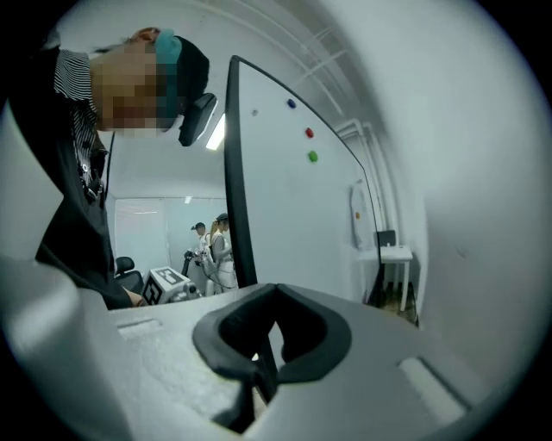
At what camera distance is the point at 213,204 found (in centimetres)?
329.5

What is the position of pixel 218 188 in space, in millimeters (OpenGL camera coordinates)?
(-1646, 902, -3437)

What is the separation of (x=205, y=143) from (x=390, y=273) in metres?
4.928

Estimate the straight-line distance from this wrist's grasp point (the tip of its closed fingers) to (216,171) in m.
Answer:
4.002

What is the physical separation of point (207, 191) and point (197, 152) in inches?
46.65

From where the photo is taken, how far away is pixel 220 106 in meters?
1.931

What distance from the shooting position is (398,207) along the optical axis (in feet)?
5.433

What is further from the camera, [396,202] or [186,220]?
[186,220]

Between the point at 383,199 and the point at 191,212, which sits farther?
the point at 191,212

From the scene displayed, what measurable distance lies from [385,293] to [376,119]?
3016 millimetres

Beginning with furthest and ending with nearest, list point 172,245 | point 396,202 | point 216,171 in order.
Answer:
point 216,171, point 172,245, point 396,202

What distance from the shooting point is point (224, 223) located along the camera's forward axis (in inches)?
63.01

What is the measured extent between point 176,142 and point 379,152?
15.055ft

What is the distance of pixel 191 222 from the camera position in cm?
287.7

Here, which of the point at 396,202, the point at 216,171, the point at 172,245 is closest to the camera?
the point at 396,202

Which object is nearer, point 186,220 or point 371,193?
point 371,193

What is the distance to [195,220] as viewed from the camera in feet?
9.658

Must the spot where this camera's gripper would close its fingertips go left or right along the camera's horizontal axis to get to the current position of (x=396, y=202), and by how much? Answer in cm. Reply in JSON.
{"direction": "right", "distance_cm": 195.5}

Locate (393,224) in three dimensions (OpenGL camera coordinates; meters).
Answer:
(1.871, -0.070, -1.666)

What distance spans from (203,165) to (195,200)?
101.1 cm

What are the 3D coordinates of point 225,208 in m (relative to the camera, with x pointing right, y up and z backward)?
(-1.450, 0.315, -3.518)

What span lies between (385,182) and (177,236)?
170.10 inches

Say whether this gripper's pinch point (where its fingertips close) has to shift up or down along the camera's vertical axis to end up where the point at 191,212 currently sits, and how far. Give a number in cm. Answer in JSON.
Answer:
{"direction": "up", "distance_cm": 24.5}

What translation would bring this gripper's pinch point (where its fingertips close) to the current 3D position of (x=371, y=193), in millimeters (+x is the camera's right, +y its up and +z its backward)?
(1605, 505, -1787)

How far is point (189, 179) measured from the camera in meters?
2.912

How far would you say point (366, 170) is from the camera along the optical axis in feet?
6.222

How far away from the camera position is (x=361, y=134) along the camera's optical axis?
1769 mm
